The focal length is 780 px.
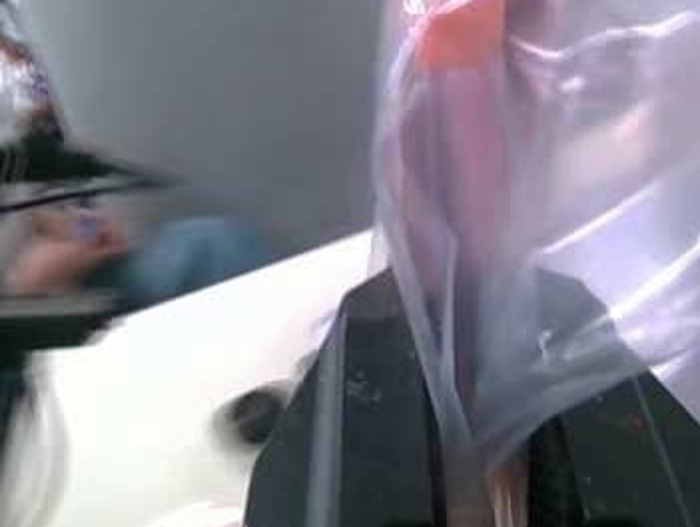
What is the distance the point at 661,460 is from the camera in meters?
0.063

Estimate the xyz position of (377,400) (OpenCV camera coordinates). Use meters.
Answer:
(0.003, 0.011, 0.066)

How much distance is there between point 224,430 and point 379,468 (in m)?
0.529

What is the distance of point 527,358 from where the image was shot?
2.72 inches

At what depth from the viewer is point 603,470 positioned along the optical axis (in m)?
0.062

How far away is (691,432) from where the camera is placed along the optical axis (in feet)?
0.216

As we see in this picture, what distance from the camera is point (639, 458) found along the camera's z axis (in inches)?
2.48

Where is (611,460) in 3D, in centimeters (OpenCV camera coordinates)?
(2.1, 1.6, 6.2)

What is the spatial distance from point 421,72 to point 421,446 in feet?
0.129

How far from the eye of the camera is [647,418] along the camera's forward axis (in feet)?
0.216

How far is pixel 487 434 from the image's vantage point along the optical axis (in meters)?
0.068

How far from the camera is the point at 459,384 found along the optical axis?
0.070m

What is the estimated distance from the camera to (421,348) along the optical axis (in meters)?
0.070

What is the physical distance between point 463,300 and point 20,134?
0.762 ft

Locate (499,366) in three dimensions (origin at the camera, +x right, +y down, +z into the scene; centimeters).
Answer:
(1.3, 0.9, 6.9)
